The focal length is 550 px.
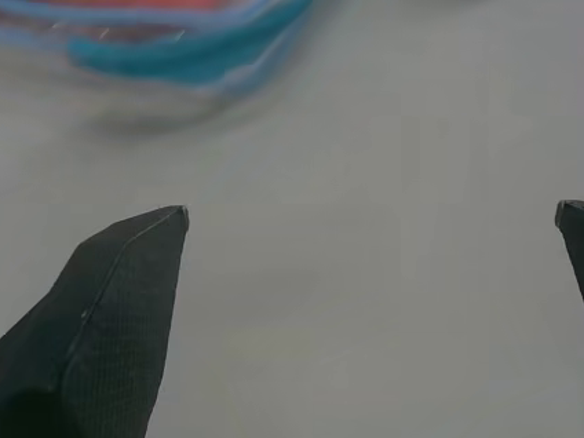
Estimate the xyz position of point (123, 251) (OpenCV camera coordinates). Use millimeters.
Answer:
(-23, 4, 74)

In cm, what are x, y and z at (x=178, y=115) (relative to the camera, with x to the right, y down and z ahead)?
(-4.9, -4.5, 23.3)

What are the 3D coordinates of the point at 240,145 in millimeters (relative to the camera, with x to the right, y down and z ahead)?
(-21, -31, 226)

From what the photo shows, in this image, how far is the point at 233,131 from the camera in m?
0.229

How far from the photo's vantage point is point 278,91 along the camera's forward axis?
0.774ft

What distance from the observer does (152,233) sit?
0.084 m

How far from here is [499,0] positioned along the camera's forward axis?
0.256 meters

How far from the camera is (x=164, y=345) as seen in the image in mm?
87

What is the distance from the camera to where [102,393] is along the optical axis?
6.5 cm

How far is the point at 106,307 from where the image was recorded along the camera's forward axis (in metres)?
0.067

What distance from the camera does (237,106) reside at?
0.766 ft

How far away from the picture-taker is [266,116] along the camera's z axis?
0.759 ft
